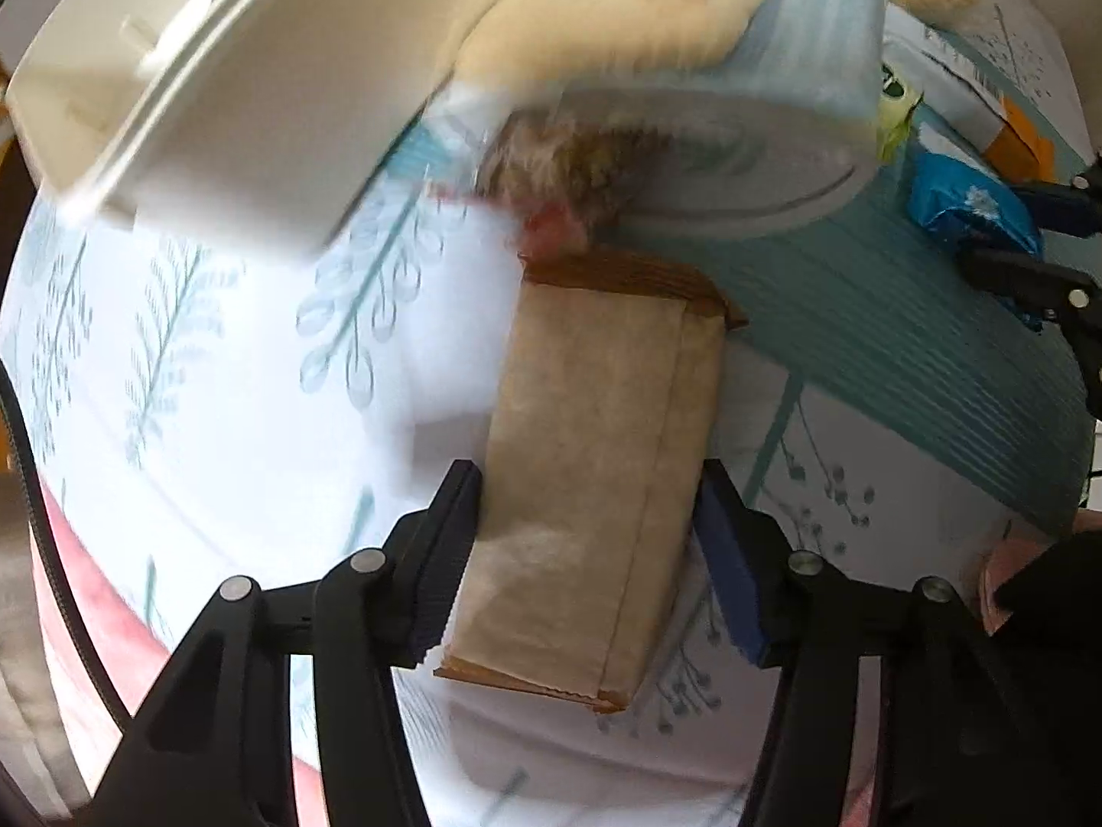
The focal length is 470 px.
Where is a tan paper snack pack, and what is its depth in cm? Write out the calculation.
Pixel: (606, 486)
Opposite edges: (487, 453), (693, 500)
Span in the image = sqrt((693 - 487)**2 + (500 - 453)**2) = 211 px
True span ~ 5.1 cm
Distance from the camera = focal length * true span / span in the image = 470 * 5.1 / 211 = 11.4 cm
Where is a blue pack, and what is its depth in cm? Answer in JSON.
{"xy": [973, 210], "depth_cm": 10.6}
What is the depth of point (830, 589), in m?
0.067
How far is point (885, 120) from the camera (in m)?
0.119
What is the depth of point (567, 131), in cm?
9.4
